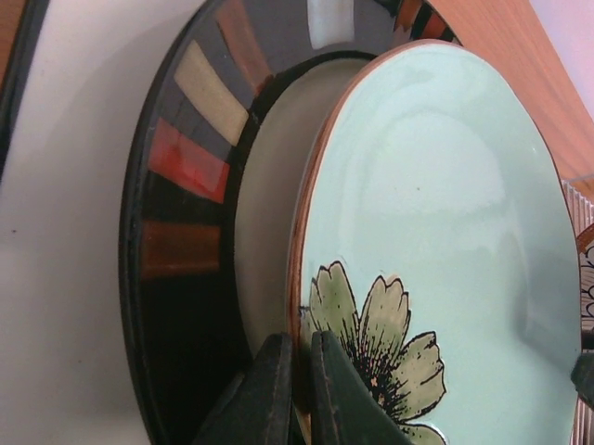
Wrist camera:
How much distance separates the camera from pixel [249, 199], in cm? Use a full sentence.
Relative to the camera, pixel [249, 199] sits at a depth of 11.9cm.
How much distance separates the camera from pixel [261, 94], in cm? Use a full sentence.
Relative to the camera, pixel [261, 94] sits at a depth of 12.2cm.
How much distance separates the camera from pixel [267, 222], in cm? Use a full sentence.
Relative to the camera, pixel [267, 222] sits at a depth of 12.1cm.
How much distance separates the camera from pixel [453, 270], in cm? Use a full sentence.
Relative to the camera, pixel [453, 270] sits at a depth of 17.7cm.
How much distance separates the camera from pixel [68, 405], in cm? Use a full sentence.
Relative to the camera, pixel [68, 405] sits at a depth of 8.6cm.
How much distance separates the camera from pixel [238, 353], in cm? Use a full sentence.
Relative to the camera, pixel [238, 353] sits at a depth of 10.6cm.
